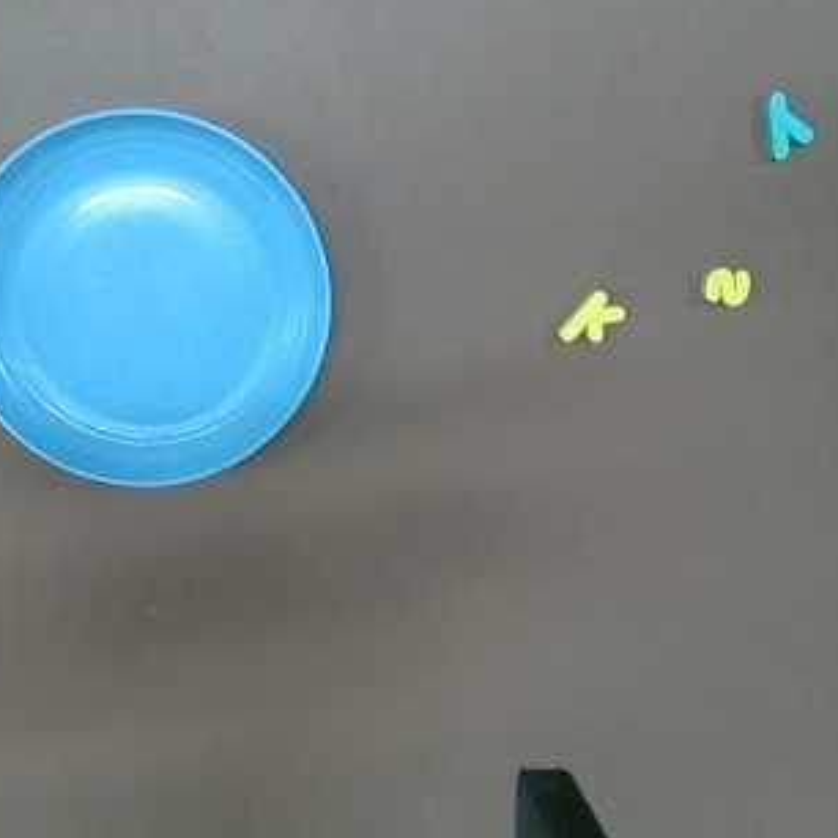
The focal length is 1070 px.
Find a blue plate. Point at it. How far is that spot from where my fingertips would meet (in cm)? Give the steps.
Where the fingertips would meet: at (207, 793), depth ~ 16.4 cm
Blue plate: at (141, 286), depth ~ 56.7 cm
Ahead = object depth - fingertip depth = 56.7 - 16.4 = 40.3 cm
Right of the fingertips ~ -6.1 cm
Down from the fingertips ~ -11.9 cm
Distance = sqrt(ahead**2 + right**2 + down**2) = sqrt(40.3**2 + (-6.1)**2 + (-11.9)**2) = 42.5 cm
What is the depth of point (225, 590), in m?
0.61
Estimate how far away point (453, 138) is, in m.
0.56
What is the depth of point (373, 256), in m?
0.57
